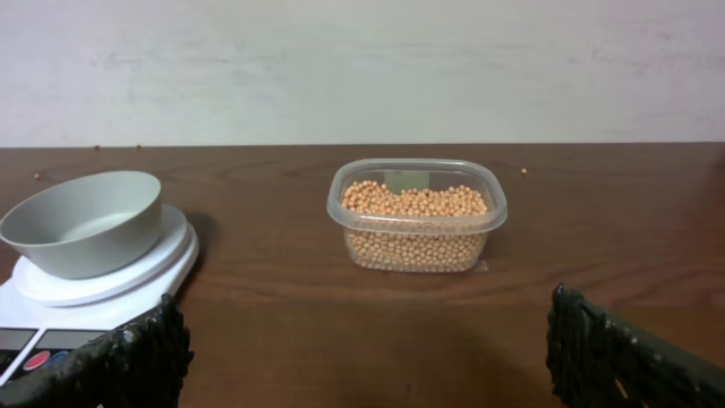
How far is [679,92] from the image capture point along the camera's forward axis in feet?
1.860

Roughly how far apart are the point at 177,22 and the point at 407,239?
474 millimetres

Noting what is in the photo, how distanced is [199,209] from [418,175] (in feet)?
0.908

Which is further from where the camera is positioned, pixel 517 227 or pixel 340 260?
pixel 517 227

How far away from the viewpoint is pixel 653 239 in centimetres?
38.8

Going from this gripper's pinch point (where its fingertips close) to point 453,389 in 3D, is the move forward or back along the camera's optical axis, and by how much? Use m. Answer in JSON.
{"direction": "forward", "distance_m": 0.160}

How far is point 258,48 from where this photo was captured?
548 millimetres

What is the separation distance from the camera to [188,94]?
584 millimetres

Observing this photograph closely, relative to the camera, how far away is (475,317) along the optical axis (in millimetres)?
307

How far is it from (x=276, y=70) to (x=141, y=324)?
538 millimetres

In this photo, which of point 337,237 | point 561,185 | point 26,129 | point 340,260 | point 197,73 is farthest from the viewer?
point 26,129

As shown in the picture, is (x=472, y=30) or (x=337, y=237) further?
(x=472, y=30)

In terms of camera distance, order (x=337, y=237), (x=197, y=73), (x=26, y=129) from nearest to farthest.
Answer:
(x=337, y=237), (x=197, y=73), (x=26, y=129)

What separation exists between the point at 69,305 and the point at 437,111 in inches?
20.55

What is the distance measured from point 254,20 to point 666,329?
1.932 feet

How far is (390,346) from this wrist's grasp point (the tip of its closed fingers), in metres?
0.208

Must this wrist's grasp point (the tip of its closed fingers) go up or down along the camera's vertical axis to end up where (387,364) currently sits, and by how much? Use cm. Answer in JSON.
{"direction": "down", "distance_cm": 8.6}

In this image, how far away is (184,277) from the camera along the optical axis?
13.47 inches

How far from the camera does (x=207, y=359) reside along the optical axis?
0.281 metres

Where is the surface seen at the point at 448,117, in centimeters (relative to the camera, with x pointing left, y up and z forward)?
(-14.5, 13.8, 59.7)

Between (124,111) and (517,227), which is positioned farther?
(124,111)

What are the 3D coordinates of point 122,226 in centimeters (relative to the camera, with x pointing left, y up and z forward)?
(18.8, -1.9, 29.0)

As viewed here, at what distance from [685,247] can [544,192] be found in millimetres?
153

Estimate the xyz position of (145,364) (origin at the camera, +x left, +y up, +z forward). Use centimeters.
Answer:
(4.7, -3.6, 8.1)

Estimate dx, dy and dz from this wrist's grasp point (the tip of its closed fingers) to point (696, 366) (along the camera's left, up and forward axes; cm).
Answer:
(-5.3, 0.9, -3.8)

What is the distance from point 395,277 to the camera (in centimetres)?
35.2

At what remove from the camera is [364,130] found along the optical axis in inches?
24.05
